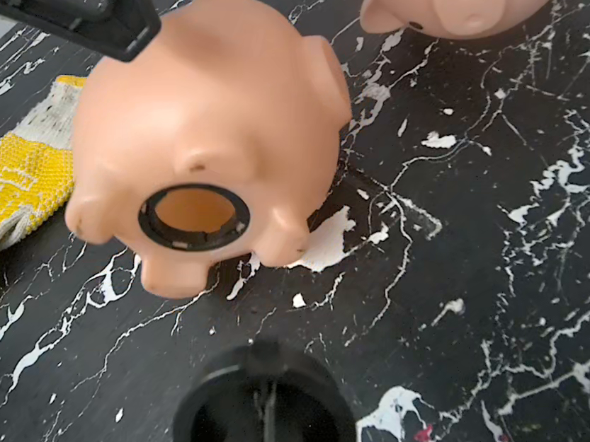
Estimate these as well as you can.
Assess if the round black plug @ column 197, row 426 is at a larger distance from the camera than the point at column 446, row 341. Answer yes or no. No.
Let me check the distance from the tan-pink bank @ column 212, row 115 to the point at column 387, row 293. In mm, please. It's about 101 mm.
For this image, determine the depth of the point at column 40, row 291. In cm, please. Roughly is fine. Roughly 27 cm.
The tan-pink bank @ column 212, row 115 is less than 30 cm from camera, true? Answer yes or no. Yes.
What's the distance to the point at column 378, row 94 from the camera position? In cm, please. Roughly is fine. About 25 cm from the camera.
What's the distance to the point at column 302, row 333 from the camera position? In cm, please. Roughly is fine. Its depth is about 21 cm.
